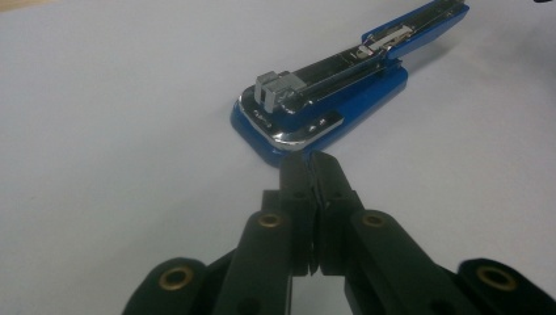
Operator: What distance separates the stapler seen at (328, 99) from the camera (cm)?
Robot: The stapler seen at (328, 99) sits 17.3 centimetres from the camera.
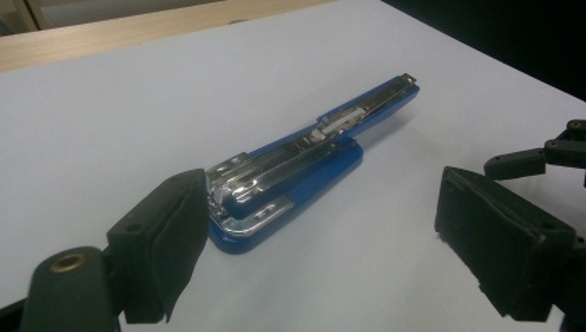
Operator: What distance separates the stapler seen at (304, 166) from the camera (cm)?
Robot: The stapler seen at (304, 166) sits 20.2 centimetres from the camera.
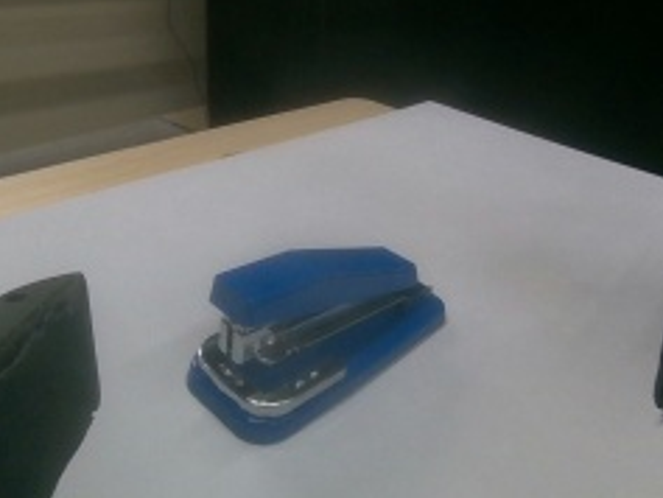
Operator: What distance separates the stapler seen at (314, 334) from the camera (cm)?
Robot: The stapler seen at (314, 334) sits 26.3 centimetres from the camera.
